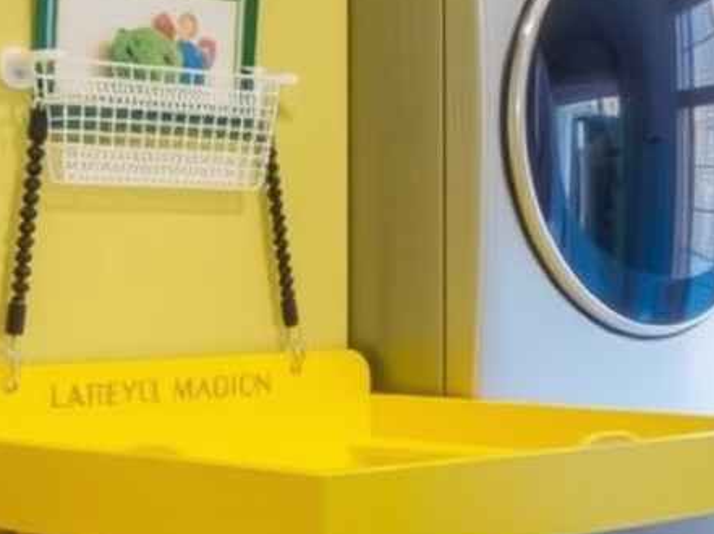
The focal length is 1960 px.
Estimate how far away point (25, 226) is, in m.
2.189
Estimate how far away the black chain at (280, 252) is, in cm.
250.2
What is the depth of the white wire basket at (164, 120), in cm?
230.5
